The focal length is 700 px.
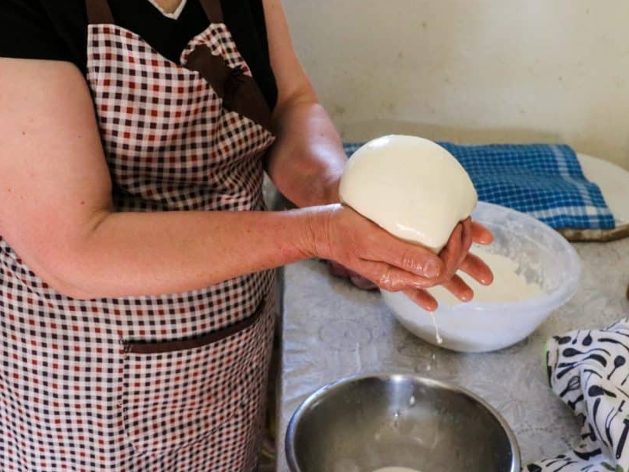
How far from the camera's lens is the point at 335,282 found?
134 cm

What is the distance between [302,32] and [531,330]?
1080 mm

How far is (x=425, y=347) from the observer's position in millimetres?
1156

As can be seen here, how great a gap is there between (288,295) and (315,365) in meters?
0.22

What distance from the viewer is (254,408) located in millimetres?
1115

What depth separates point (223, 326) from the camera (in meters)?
0.96

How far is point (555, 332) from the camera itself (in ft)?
3.96

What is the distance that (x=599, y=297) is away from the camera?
1309 mm

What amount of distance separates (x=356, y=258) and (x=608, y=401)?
379 mm

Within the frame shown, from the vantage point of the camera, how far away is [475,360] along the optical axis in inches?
44.4

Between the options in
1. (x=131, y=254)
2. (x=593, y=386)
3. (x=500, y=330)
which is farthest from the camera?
(x=500, y=330)

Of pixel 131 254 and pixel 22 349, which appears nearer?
pixel 131 254

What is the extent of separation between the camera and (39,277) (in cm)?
86

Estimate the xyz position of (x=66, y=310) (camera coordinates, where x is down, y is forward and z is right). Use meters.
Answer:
(0.09, 0.89, -0.31)

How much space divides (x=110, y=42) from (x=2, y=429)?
0.57 meters

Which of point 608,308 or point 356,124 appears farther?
point 356,124

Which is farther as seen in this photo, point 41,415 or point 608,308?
point 608,308

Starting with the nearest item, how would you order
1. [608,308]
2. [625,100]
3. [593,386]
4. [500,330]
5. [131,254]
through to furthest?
[131,254], [593,386], [500,330], [608,308], [625,100]

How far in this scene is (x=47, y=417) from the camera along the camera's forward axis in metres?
0.95

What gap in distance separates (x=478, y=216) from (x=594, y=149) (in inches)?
31.2

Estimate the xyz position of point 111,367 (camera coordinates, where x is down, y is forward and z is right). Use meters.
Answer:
(0.17, 0.92, -0.26)

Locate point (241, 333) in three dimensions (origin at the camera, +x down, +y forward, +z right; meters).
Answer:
(0.14, 0.98, -0.10)

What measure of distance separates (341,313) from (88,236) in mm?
591
